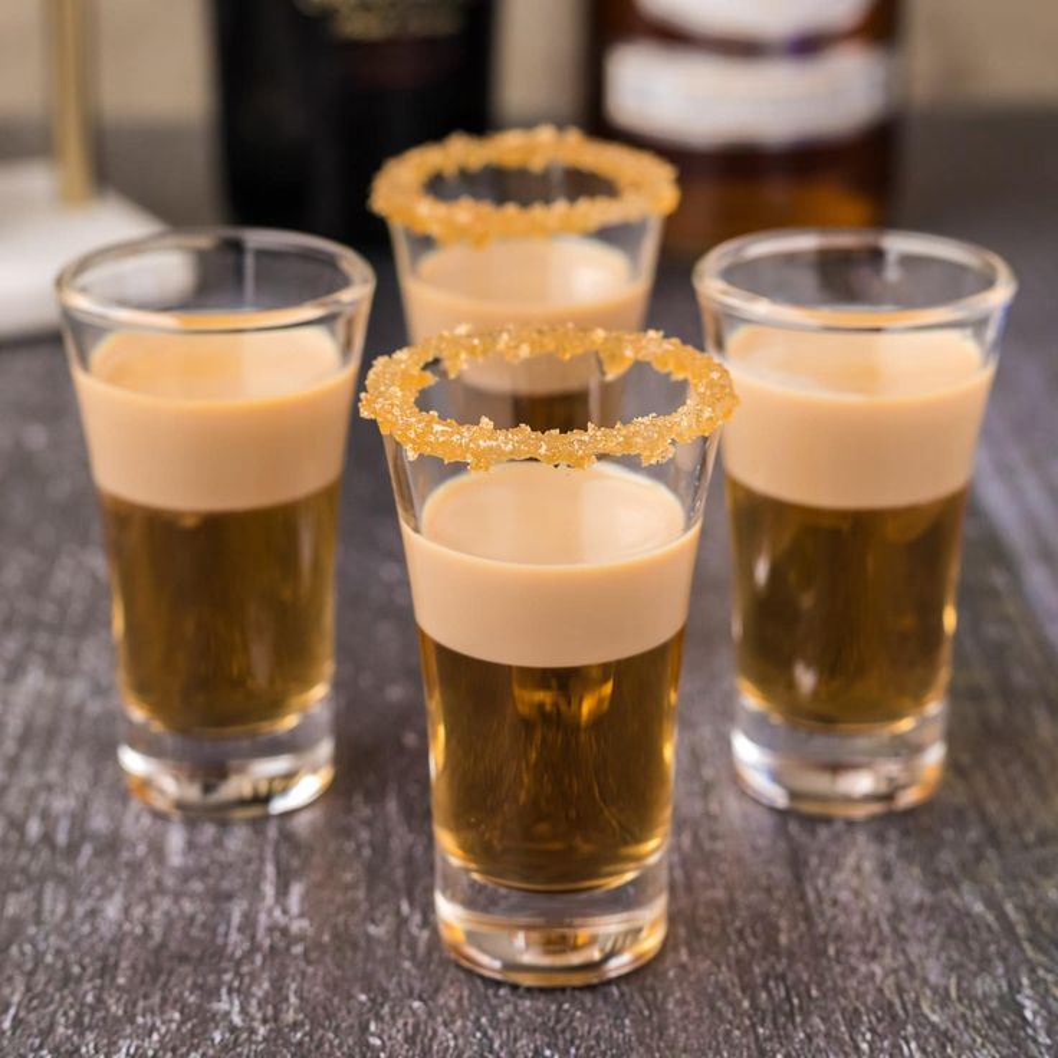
### dist the bottle label at column 745, row 95 to the thick glass base at column 552, row 927? Roughly is fine.
around 31 cm

### does point column 940, row 771 sit closer to the lens than the layered shot drink at column 552, row 644 does
(Y/N)
N

### Give the depth of the thick glass base at column 552, row 927 relative to the camera. Roughly is fine.
around 42 cm

### From where this photo was taken, how far away is the bottle label at column 745, row 95? Roughly is fine.
around 69 cm

### What is the range offset of point column 952, row 115 behind point column 631, row 762? Roughly is fine.
around 44 cm

### For point column 151, row 499 and the glass rim at column 529, row 442, which is farther from the camera?
point column 151, row 499

